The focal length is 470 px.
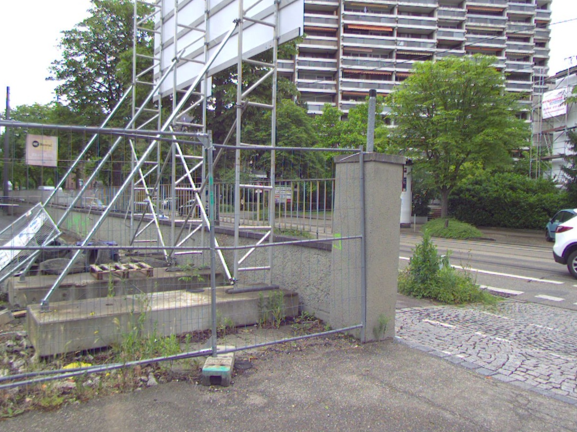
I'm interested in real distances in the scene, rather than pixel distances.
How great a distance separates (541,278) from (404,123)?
18.5m

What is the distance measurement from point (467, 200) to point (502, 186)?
2752 mm

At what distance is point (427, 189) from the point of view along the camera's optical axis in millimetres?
35300

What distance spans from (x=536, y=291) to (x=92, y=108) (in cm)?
2252

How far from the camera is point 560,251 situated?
11.5m

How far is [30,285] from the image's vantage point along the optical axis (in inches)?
224

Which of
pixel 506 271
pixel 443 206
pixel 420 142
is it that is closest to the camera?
pixel 506 271

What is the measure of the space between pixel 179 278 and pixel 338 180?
3103 millimetres

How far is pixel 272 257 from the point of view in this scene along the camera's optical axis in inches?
256

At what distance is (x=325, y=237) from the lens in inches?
222

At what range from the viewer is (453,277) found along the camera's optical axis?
27.7 feet

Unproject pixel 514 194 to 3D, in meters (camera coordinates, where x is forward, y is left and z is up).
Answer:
(29.69, -13.77, 1.26)

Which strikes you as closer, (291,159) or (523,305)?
(523,305)

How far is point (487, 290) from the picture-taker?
8.58 m

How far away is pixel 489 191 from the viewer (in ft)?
101

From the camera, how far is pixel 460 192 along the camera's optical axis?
3220cm

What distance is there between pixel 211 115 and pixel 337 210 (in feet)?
40.0

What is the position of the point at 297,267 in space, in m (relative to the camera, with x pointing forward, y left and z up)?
(5.99, -0.10, -0.63)

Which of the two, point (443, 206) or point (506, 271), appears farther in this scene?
point (443, 206)

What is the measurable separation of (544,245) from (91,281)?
10467mm

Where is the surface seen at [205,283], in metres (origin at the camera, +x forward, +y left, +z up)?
(7.25, 1.32, -1.02)

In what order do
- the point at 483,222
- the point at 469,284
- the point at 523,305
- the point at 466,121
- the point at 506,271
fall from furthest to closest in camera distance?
the point at 483,222 → the point at 466,121 → the point at 506,271 → the point at 469,284 → the point at 523,305

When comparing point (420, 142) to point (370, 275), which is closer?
point (370, 275)
